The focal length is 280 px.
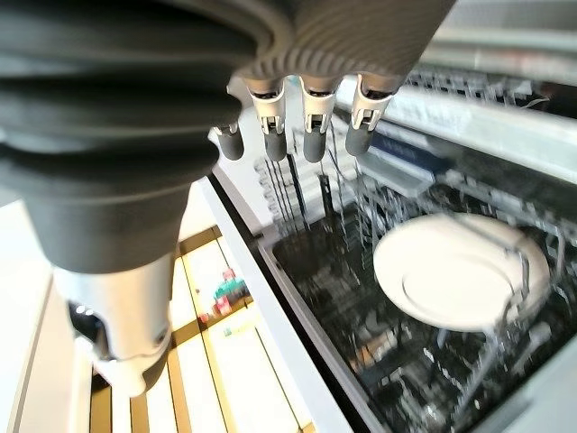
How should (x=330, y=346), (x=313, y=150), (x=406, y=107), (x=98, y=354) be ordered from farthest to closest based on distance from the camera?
(x=330, y=346) → (x=406, y=107) → (x=313, y=150) → (x=98, y=354)

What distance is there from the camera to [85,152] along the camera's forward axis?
5.0 cm

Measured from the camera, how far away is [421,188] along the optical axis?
292 millimetres

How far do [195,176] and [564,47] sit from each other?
0.230 meters

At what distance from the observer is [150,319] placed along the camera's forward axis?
0.230ft

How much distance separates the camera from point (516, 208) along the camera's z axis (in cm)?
22.7

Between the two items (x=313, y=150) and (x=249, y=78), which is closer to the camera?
(x=249, y=78)

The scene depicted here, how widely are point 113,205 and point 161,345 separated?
0.146 ft

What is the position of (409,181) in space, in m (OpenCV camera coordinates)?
(0.151, -0.056, 0.322)

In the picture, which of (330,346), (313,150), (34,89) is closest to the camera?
(34,89)

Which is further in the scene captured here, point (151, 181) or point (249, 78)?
point (249, 78)

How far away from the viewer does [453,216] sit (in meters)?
0.235

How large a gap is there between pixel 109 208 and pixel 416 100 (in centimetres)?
24.8

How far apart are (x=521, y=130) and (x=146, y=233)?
0.688 ft

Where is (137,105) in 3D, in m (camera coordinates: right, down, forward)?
(-0.024, -0.021, 0.049)

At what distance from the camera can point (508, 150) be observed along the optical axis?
17.7cm

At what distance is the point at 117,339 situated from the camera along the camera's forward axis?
6.7 cm

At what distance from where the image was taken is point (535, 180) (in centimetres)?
20.4

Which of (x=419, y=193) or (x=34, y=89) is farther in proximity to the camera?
(x=419, y=193)

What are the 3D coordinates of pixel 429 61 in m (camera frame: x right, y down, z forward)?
(0.125, -0.138, 0.232)

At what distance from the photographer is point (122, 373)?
0.074m

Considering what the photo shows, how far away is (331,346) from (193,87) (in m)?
0.422

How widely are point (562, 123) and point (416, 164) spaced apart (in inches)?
5.93
